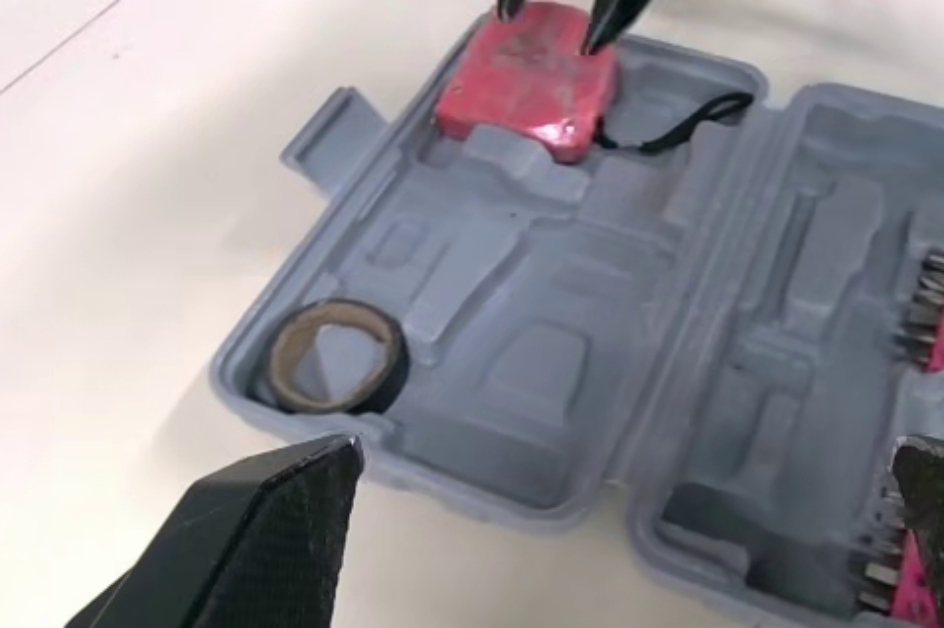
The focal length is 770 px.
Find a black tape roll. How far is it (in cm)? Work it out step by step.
Position in the image: (380, 388)
Edges: (267, 356), (407, 356)
Span in the image = 407 − 267 = 140 px
Real span ≈ 4.3 cm
Distance = focal length × real span / span in the image = 770 × 4.3 / 140 = 23.6 cm
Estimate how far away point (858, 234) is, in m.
0.253
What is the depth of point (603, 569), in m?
0.209
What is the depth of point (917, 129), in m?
0.273
